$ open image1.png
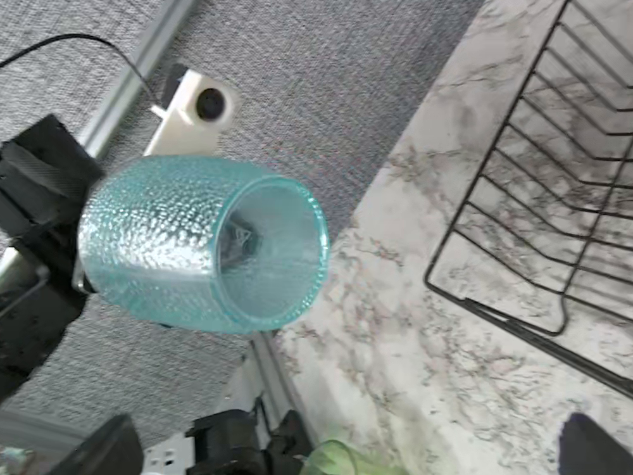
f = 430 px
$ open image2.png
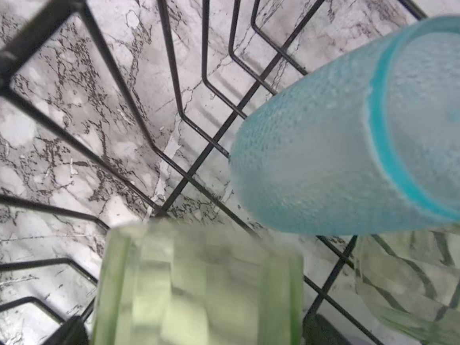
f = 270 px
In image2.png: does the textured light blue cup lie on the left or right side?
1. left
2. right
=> 2. right
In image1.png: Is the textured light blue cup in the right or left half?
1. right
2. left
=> 2. left
